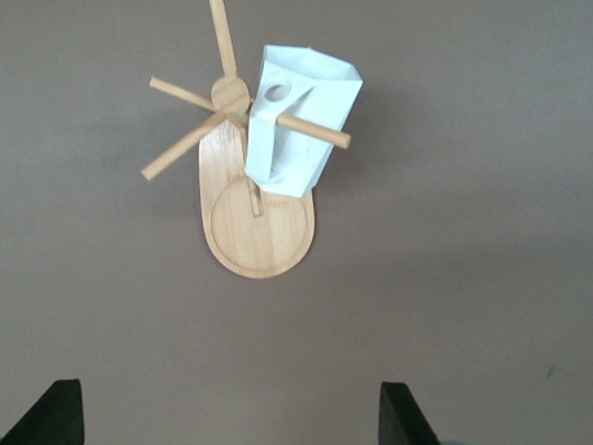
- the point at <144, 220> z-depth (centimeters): 62.8
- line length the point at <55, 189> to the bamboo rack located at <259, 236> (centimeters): 26.6
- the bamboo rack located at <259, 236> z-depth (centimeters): 62.6
